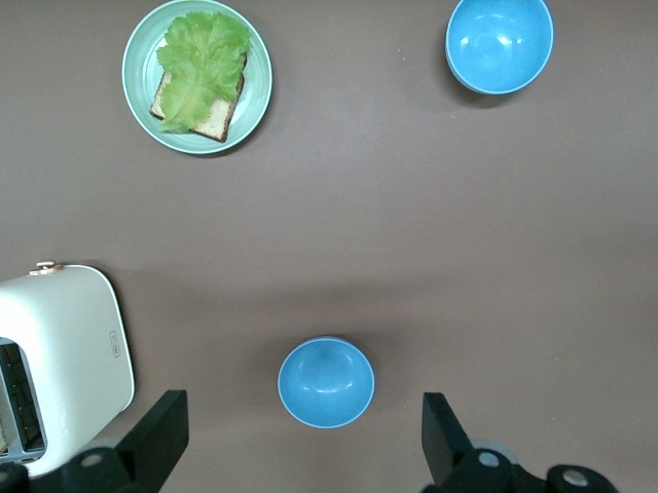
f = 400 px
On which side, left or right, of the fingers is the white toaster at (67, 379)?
Left.
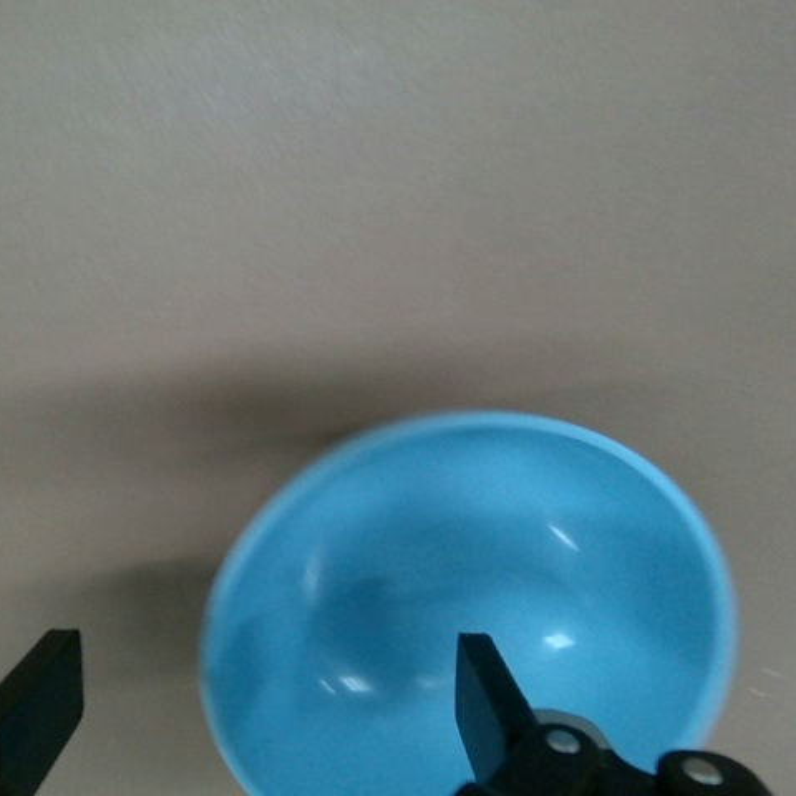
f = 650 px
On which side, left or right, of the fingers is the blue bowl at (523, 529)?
Right.
